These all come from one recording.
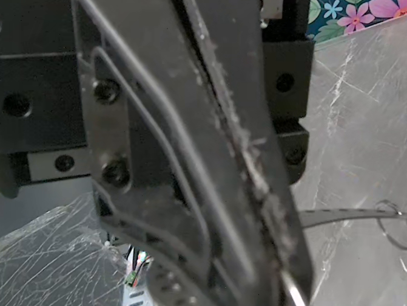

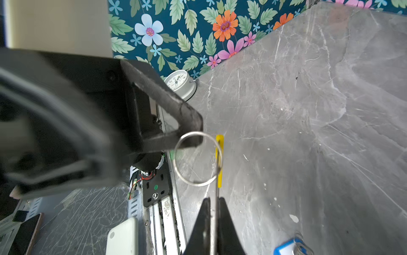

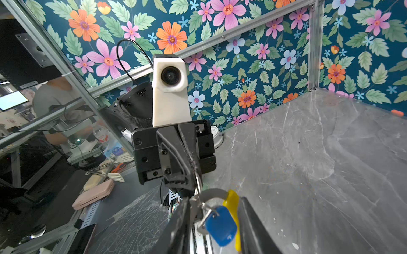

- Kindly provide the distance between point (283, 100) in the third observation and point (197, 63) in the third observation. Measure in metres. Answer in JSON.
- {"estimate_m": 0.523}
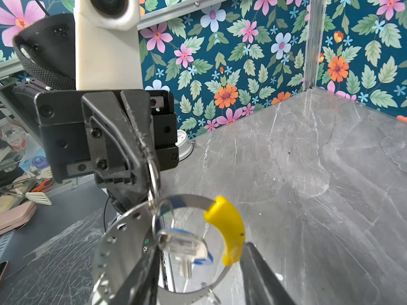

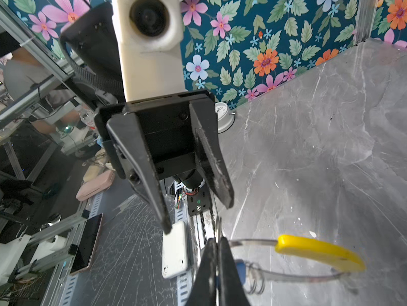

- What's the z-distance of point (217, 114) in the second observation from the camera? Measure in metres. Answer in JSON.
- {"estimate_m": 0.413}
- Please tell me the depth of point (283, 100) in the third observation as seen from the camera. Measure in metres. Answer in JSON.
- {"estimate_m": 0.828}
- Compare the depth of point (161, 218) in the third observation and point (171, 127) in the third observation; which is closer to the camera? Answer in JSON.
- {"estimate": "point (171, 127) in the third observation"}
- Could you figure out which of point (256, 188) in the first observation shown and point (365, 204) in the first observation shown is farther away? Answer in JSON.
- {"estimate": "point (365, 204) in the first observation shown"}
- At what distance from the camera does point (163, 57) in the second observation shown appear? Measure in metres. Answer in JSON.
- {"estimate_m": 0.540}
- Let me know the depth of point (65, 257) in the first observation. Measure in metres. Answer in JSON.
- {"estimate_m": 0.549}
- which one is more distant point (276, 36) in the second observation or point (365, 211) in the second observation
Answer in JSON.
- {"estimate": "point (276, 36) in the second observation"}
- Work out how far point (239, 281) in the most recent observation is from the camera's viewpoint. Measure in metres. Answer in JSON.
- {"estimate_m": 0.066}
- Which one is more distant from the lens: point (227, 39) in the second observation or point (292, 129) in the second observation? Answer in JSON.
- {"estimate": "point (227, 39) in the second observation"}
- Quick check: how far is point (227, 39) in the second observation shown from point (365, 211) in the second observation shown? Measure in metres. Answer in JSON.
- {"estimate_m": 0.599}
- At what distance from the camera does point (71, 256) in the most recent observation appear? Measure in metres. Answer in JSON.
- {"estimate_m": 0.604}
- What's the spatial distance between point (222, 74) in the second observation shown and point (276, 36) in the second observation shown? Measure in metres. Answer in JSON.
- {"estimate_m": 0.240}
